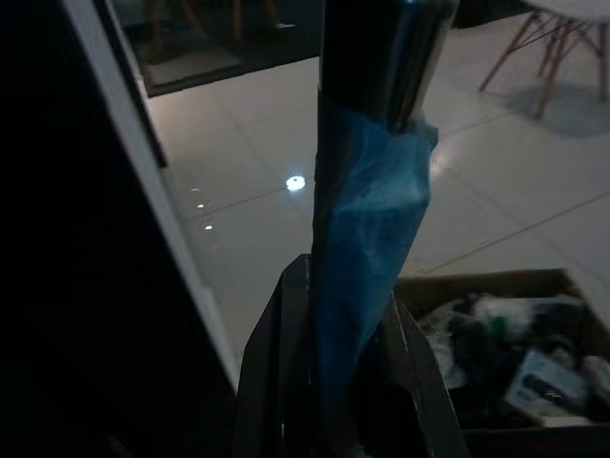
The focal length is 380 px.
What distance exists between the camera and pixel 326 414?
0.070m

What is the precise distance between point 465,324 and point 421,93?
703 mm

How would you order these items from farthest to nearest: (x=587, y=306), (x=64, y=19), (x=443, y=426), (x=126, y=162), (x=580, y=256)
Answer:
1. (x=580, y=256)
2. (x=587, y=306)
3. (x=126, y=162)
4. (x=64, y=19)
5. (x=443, y=426)

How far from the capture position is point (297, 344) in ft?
0.230

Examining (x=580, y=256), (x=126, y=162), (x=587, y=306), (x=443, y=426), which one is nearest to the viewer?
(x=443, y=426)

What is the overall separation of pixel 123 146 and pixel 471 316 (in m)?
0.638

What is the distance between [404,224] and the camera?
59mm

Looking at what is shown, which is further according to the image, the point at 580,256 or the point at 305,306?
the point at 580,256

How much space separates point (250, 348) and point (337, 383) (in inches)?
0.70

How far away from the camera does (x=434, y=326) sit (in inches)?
29.07

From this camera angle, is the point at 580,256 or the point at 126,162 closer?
the point at 126,162

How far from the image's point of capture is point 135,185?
281 millimetres

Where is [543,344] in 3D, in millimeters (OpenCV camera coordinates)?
(446, 209, 688)

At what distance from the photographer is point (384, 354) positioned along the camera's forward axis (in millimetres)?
68

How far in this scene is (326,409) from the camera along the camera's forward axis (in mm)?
70

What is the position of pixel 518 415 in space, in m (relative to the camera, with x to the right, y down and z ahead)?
(0.347, 0.293, 0.596)

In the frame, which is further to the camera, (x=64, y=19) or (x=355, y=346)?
(x=64, y=19)

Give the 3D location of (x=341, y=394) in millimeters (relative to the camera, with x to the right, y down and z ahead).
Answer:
(7, 30, 69)

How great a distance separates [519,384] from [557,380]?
2.56 inches

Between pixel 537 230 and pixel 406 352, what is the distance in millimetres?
1113

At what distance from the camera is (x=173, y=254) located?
0.342m

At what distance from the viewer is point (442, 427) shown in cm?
6.1

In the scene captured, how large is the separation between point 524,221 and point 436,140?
113.2 centimetres
